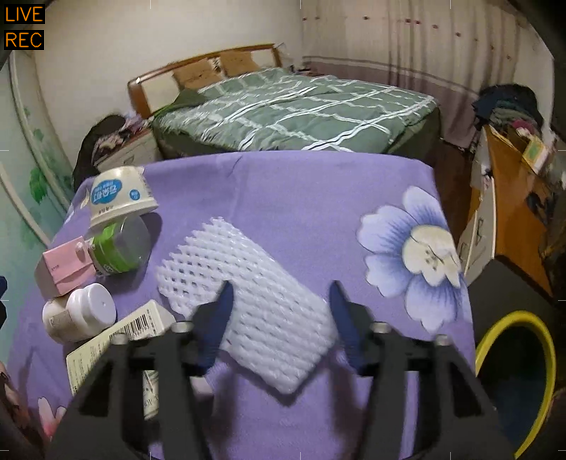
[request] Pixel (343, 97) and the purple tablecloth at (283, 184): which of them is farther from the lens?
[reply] Pixel (343, 97)
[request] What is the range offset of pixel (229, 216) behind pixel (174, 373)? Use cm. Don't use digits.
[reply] Sixteen centimetres
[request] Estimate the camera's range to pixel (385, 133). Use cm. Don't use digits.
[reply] Seventy-one centimetres
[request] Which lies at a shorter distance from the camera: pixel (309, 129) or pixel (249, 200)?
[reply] Pixel (249, 200)
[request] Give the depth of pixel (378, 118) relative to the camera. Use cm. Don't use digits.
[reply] Eighty centimetres
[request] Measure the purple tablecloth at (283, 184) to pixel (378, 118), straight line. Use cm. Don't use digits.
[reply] Eighty-six centimetres
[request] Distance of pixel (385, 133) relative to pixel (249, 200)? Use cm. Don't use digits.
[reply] Seventy-four centimetres
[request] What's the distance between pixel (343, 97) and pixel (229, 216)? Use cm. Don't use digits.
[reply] One hundred thirty centimetres
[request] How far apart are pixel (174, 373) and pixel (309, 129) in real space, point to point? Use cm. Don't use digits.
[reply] Eighty-two centimetres
